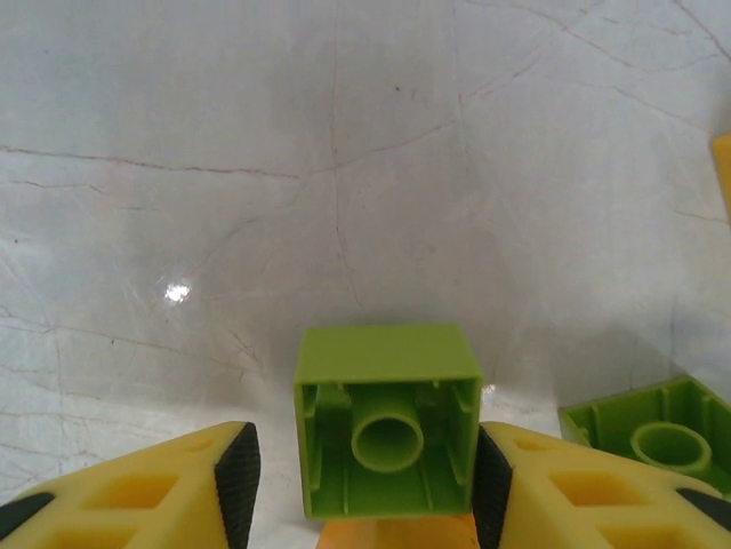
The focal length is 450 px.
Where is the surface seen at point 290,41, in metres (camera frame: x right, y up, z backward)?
(-0.012, 0.041, -0.078)

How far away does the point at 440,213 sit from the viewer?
0.089 meters

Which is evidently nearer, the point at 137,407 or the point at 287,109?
the point at 287,109

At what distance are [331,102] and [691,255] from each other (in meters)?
0.080

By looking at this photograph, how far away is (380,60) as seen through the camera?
7.9 centimetres

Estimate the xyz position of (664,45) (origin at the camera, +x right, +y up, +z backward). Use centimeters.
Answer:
(5.5, 4.1, -7.9)

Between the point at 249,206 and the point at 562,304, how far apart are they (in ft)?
0.225

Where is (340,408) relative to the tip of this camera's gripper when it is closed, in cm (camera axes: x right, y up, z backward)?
(-0.4, 0.9, 0.4)

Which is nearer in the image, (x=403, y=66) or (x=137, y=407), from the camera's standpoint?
(x=403, y=66)

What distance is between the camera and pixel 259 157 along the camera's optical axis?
8.4 centimetres

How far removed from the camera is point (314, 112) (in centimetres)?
8.2

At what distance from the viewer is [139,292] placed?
3.66 inches

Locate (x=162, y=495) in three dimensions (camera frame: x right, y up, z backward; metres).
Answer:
(-0.030, -0.034, -0.069)

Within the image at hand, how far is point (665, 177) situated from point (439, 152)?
0.045 m

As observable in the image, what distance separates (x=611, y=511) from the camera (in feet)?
0.186

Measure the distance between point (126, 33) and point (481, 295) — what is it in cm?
8.3

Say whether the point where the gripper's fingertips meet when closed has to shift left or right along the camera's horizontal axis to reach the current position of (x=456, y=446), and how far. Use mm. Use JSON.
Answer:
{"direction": "right", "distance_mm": 18}

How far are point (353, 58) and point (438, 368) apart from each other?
56 mm

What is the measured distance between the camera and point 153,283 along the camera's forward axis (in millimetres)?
92

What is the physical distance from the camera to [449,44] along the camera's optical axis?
0.079 meters

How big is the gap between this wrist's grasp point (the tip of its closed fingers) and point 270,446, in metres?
0.027

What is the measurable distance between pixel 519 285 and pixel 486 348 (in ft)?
0.052

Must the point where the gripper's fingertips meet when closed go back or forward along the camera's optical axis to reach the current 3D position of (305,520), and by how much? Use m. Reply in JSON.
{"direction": "forward", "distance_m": 0.023}

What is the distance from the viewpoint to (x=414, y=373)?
75 mm
